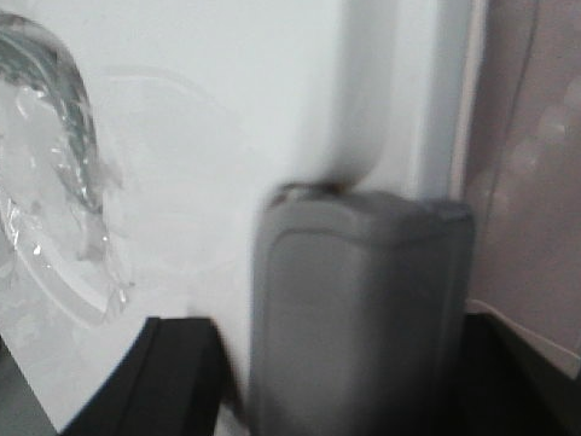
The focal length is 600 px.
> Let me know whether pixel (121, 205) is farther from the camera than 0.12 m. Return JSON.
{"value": true}
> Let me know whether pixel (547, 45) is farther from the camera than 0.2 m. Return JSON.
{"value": false}
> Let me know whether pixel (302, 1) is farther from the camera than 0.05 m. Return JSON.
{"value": true}
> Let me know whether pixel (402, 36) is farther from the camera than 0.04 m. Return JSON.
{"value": true}
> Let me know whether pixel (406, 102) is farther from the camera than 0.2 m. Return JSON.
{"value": false}
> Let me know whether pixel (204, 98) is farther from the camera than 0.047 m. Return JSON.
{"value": true}
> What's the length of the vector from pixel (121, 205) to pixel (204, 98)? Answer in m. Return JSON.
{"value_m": 0.055}
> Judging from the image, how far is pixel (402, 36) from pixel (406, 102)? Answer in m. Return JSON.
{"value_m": 0.009}
